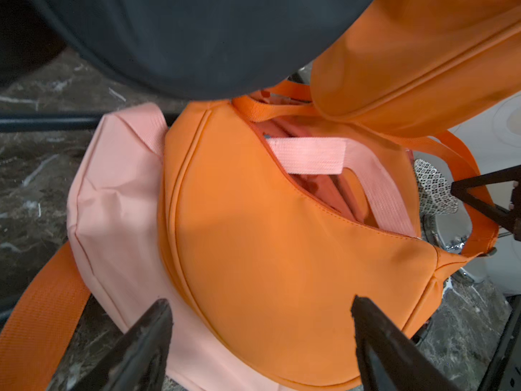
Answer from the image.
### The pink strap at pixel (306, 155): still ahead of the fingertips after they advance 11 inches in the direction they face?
no

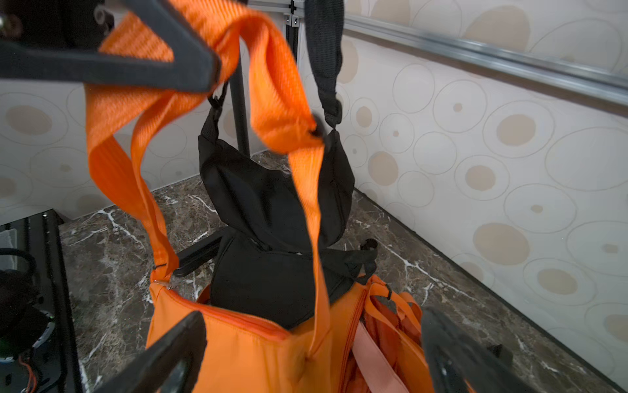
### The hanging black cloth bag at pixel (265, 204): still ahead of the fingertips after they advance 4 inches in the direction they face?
yes

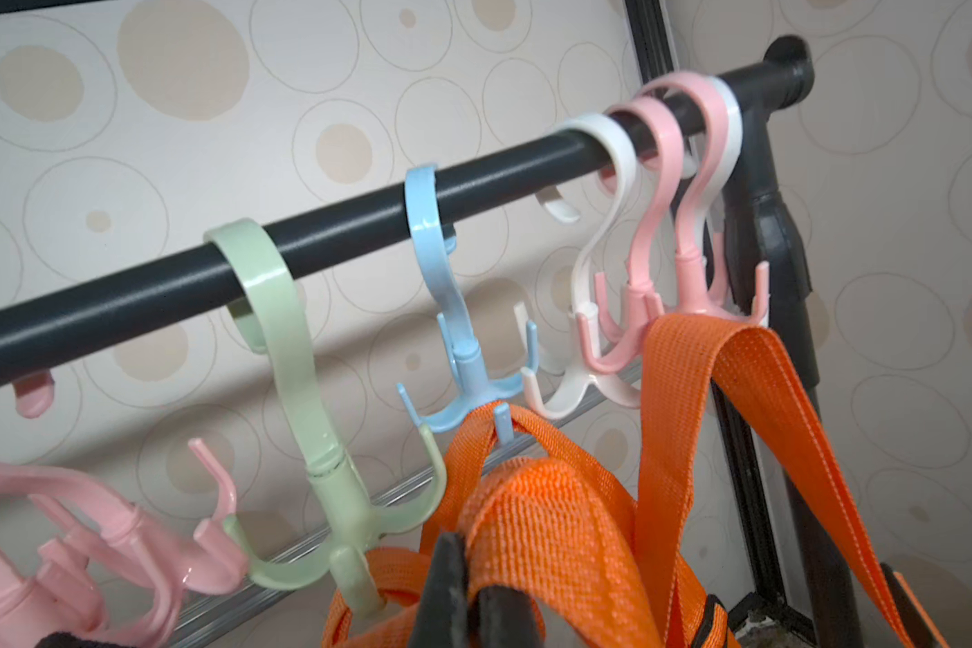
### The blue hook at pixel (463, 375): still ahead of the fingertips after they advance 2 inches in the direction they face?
yes

